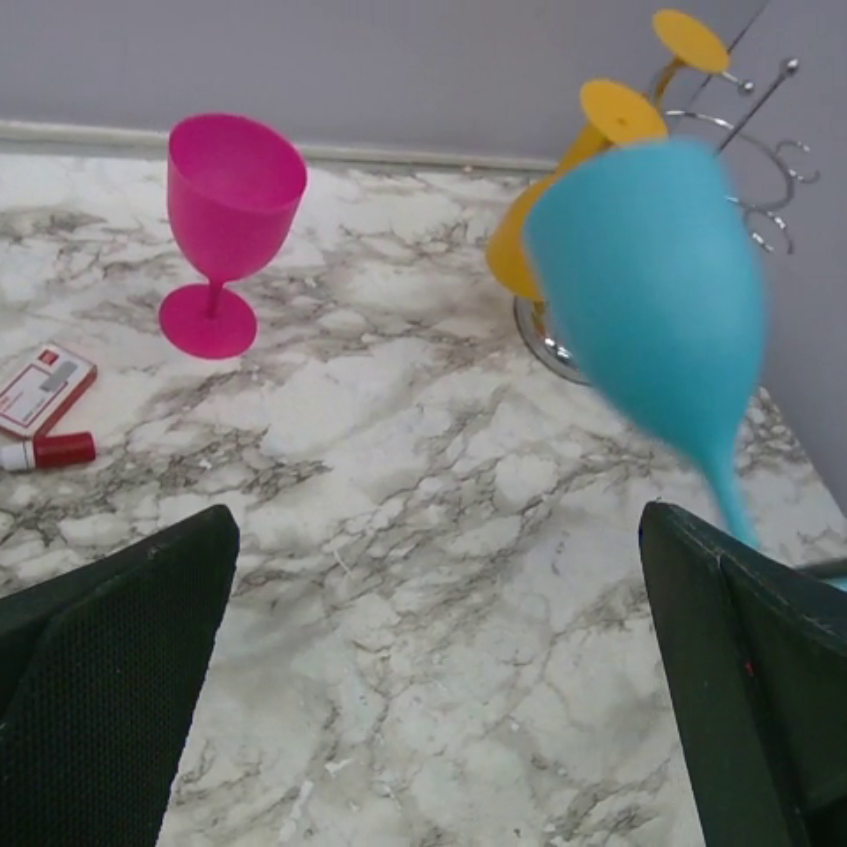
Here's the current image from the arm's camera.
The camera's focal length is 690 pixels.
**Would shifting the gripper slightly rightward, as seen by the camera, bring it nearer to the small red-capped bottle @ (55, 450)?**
no

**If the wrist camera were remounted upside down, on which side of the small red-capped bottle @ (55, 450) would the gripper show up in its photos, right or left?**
left

